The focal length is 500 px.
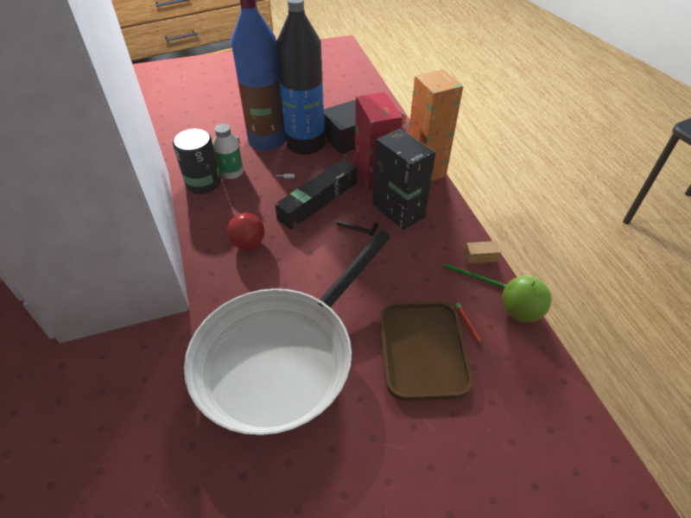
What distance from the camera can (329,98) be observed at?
127.0 cm

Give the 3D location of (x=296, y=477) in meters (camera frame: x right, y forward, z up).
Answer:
(-0.064, 0.656, -0.286)

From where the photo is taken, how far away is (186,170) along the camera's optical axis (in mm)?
983

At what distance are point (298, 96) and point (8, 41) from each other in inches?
23.29

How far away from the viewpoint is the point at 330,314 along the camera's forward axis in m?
0.780

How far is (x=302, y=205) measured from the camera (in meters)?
0.945

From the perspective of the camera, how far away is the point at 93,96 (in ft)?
1.763

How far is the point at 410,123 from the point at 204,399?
64.8cm

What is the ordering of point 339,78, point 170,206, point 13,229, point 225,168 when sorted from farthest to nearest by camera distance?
point 339,78, point 225,168, point 170,206, point 13,229

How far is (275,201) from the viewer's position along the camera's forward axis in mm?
1013

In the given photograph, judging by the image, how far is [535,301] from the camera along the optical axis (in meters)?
0.770

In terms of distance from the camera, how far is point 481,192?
222.0 cm

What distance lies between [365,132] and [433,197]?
0.192m

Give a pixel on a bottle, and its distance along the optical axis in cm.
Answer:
(227, 152), 101.1 cm

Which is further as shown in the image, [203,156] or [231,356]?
[203,156]

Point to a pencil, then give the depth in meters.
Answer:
(473, 275), 0.876 meters

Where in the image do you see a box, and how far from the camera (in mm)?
(315,193), 963 mm

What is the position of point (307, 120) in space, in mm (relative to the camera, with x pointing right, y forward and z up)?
(-79, 1053, 291)

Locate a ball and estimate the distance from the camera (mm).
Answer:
(245, 231), 877 mm

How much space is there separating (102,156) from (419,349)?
515mm

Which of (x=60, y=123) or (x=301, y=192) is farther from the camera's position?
(x=301, y=192)
